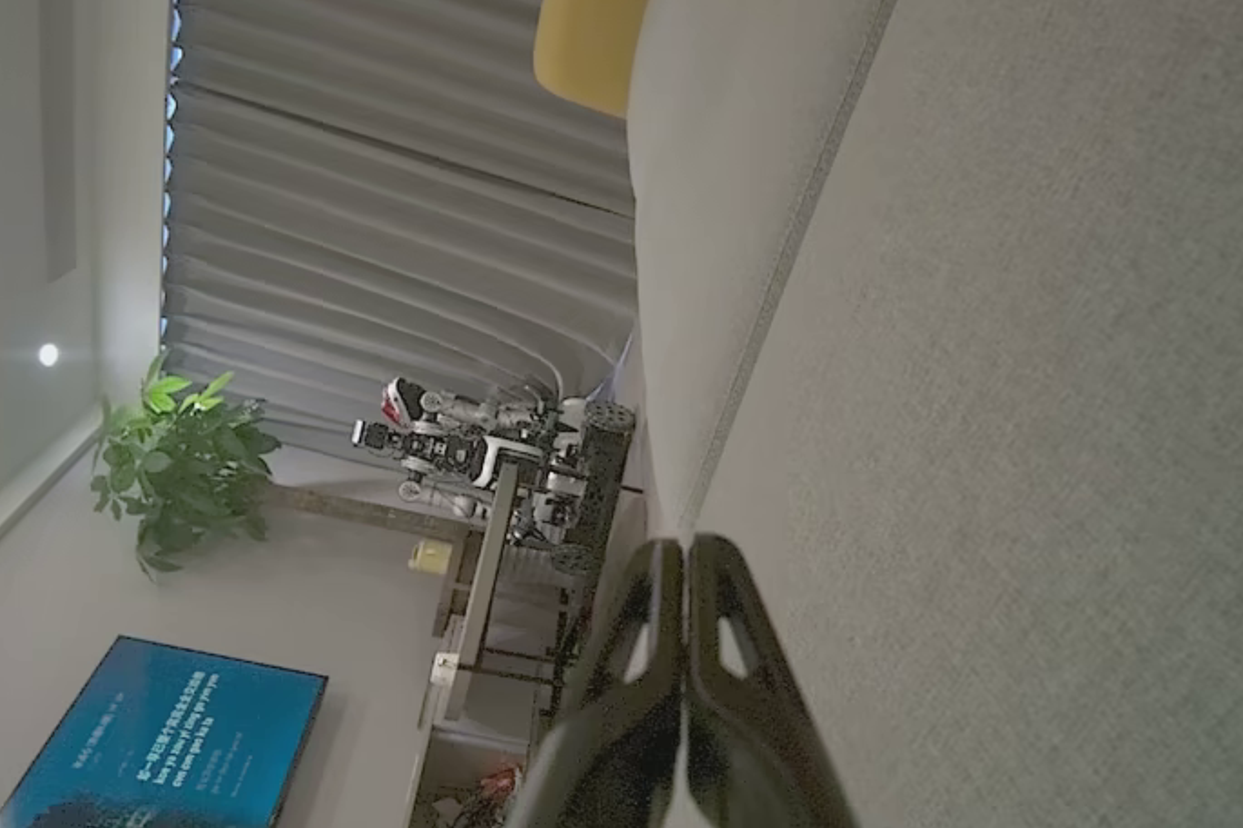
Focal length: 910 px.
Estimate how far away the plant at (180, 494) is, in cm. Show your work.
True span ~ 78.8 cm
Edge pixels: (170, 571), (194, 391)
Apparent span = sqrt((194 - 170)**2 + (571 - 391)**2) = 182 px
Depth = focal length * true span / apparent span = 910 * 78.8 / 182 = 394.0 cm
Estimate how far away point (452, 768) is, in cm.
280.4
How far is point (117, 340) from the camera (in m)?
3.982
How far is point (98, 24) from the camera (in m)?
3.327
